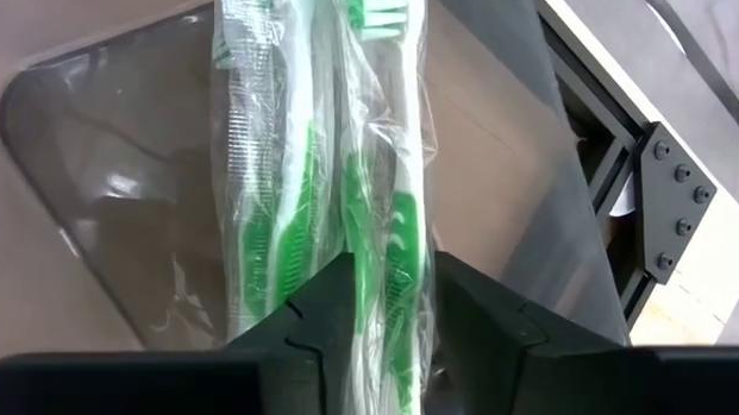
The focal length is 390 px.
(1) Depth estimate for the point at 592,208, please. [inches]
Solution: 7.3 in
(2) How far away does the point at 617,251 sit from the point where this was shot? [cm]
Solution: 20.1 cm
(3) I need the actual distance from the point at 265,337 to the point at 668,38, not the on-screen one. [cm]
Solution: 26.3 cm
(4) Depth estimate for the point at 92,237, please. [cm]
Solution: 13.0 cm
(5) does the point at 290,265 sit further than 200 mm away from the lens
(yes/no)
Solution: No
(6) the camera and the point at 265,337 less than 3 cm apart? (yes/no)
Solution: No
